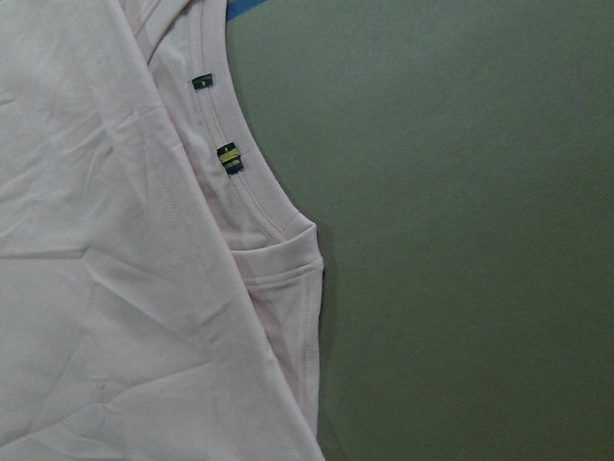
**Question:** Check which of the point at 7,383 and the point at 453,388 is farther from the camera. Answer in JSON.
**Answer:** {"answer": "point at 7,383"}

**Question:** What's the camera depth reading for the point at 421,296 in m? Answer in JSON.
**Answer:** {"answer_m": 0.239}

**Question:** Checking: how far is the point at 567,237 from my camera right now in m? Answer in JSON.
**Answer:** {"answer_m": 0.225}

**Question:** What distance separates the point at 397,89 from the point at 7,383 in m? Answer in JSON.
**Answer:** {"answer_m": 0.303}

